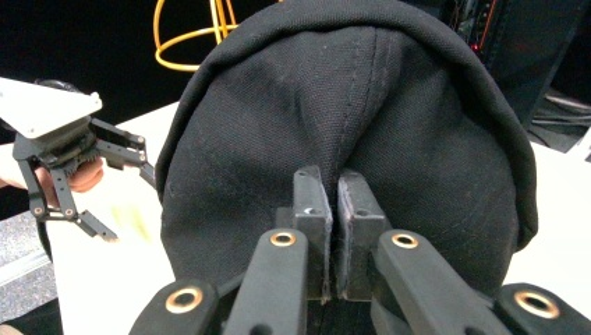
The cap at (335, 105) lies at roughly 9.4 cm from the camera.
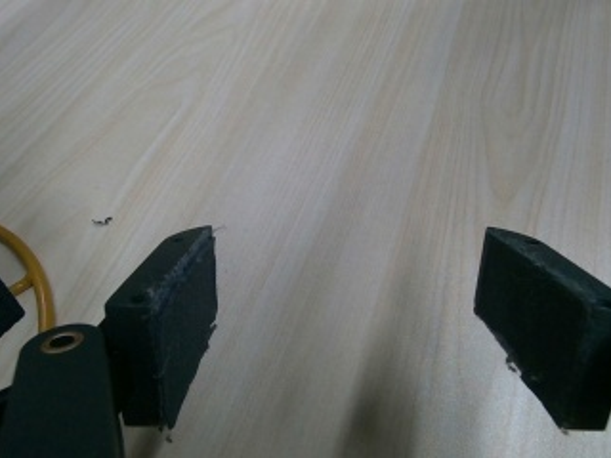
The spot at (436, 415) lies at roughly 12.7 cm from the camera.
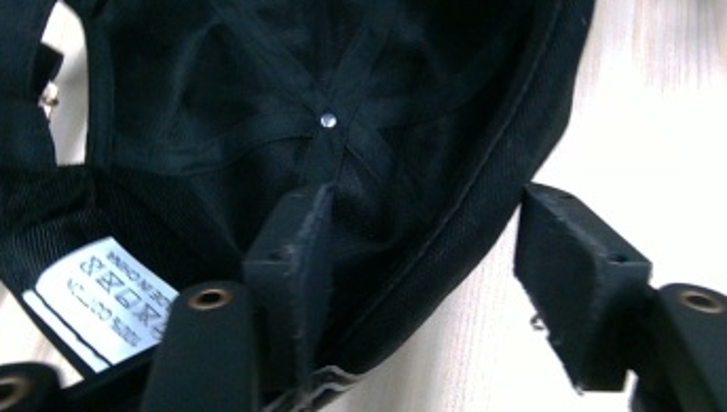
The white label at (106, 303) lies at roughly 9.9 cm from the camera.
